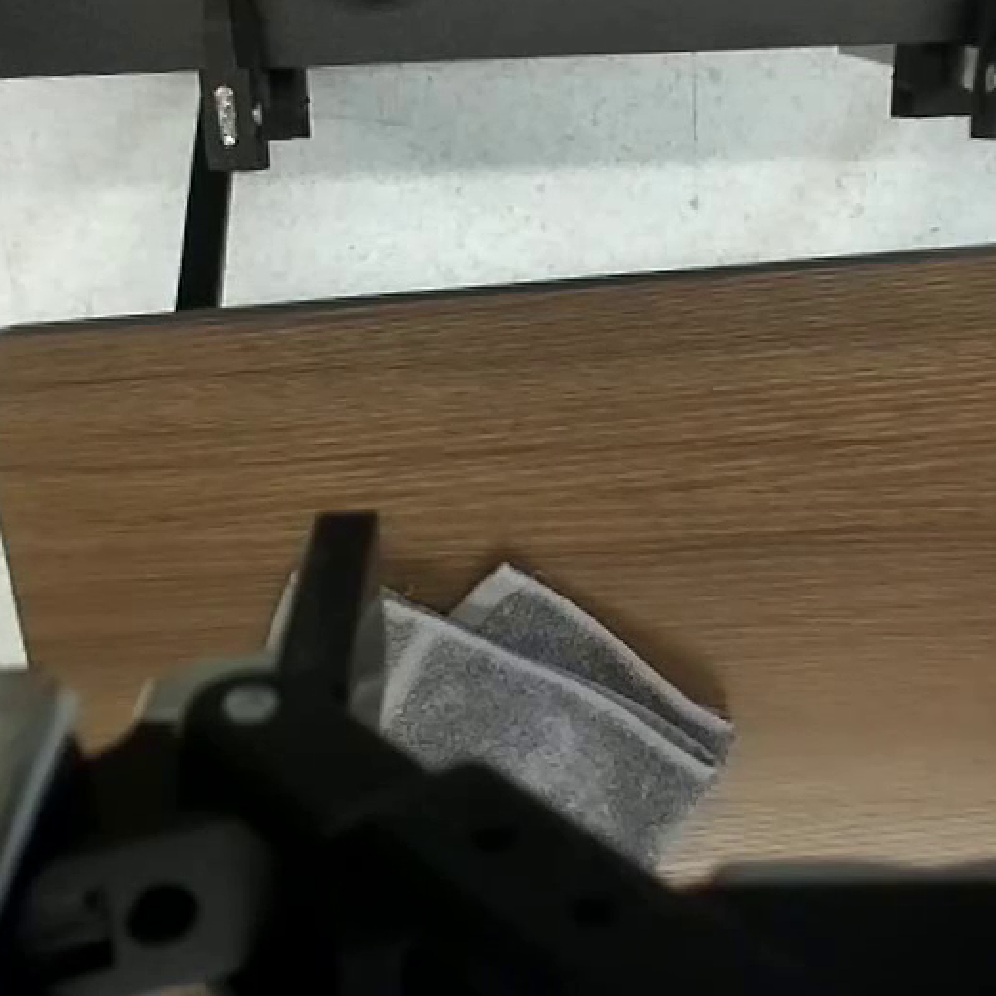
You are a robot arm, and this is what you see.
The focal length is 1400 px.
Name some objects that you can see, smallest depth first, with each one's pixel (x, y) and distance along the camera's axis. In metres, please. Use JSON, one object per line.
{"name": "gray cloth", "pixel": [509, 608], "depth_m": 0.575}
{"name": "gray cloth", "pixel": [452, 694], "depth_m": 0.582}

